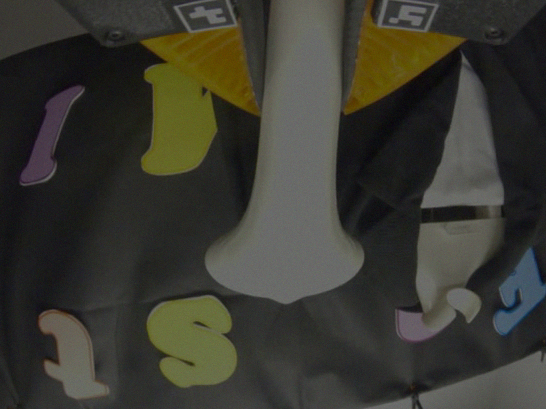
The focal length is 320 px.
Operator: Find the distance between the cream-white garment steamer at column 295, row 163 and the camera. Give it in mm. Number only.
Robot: 130
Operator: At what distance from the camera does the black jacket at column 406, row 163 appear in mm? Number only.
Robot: 238
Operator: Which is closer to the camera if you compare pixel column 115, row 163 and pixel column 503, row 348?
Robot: pixel column 115, row 163
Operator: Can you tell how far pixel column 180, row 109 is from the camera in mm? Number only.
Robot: 628
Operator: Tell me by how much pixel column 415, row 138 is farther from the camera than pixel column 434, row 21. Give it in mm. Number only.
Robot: 170
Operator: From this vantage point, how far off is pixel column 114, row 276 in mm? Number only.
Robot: 604
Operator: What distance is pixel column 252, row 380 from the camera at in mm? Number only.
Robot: 634
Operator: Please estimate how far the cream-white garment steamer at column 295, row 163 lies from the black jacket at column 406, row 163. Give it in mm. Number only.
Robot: 145
